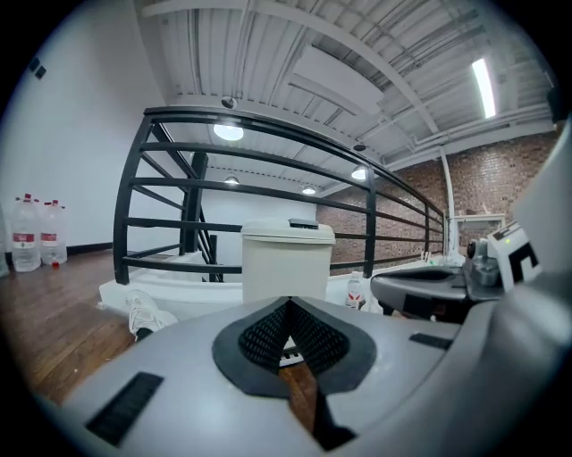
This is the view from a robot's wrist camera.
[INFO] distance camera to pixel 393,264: 256.2 centimeters
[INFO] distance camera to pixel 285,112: 214.5 centimeters
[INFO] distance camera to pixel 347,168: 372.7 centimeters
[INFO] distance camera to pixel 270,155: 59.7 centimeters
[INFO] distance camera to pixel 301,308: 8.9 centimeters
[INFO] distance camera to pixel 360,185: 81.1 centimeters
